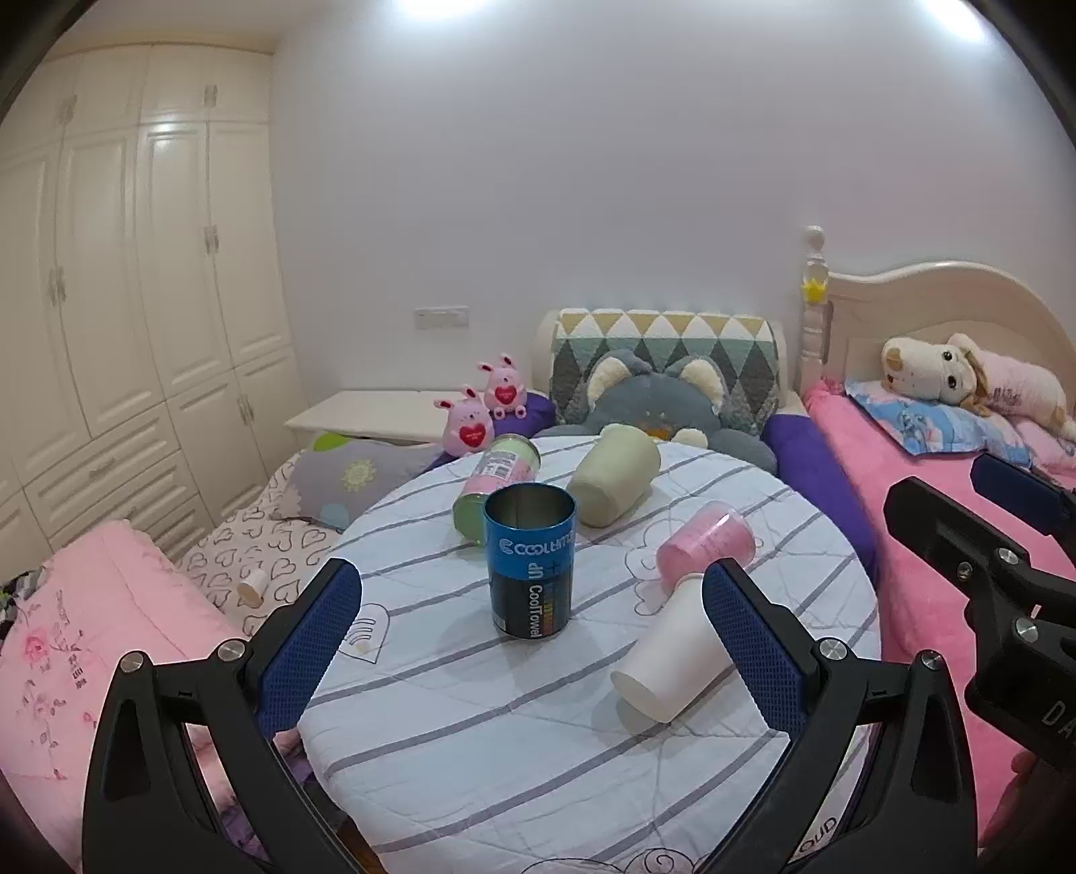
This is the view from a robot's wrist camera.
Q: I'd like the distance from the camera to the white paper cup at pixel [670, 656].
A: Close to 20.9 cm.
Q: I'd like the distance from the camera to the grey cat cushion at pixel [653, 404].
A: Close to 95.5 cm.
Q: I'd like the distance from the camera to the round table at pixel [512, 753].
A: Close to 20.1 cm.
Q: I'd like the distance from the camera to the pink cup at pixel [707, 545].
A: Close to 29.2 cm.
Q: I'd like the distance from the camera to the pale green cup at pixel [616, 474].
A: Close to 39.8 cm.
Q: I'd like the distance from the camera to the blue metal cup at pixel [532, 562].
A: Close to 25.7 cm.
